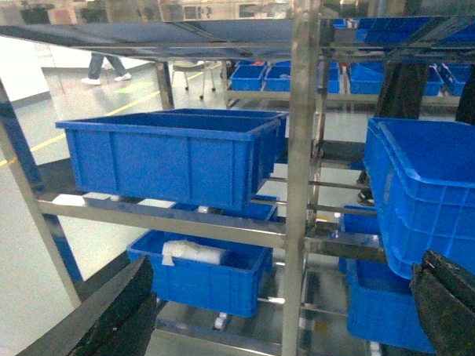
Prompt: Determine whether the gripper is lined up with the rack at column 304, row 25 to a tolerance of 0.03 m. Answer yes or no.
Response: no

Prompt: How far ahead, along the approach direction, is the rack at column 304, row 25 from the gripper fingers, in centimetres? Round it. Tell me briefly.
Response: The axial distance from the jaws to the rack at column 304, row 25 is 43 cm.

